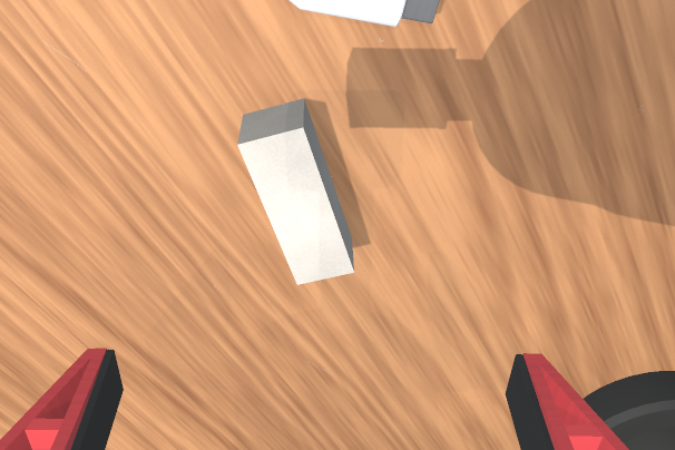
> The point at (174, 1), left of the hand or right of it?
left
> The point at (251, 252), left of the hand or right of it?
left
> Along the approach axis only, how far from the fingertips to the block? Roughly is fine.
approx. 0.12 m
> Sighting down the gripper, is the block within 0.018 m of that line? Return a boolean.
false
